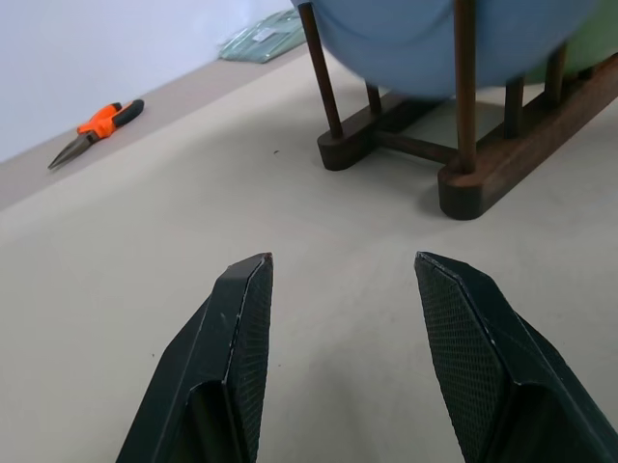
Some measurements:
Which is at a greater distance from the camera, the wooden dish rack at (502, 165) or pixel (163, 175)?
Pixel (163, 175).
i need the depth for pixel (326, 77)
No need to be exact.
Approximately 22 cm.
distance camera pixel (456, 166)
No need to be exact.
Approximately 18 cm.
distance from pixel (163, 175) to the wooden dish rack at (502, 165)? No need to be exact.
Approximately 25 cm.
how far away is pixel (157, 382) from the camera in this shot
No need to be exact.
Approximately 6 cm.
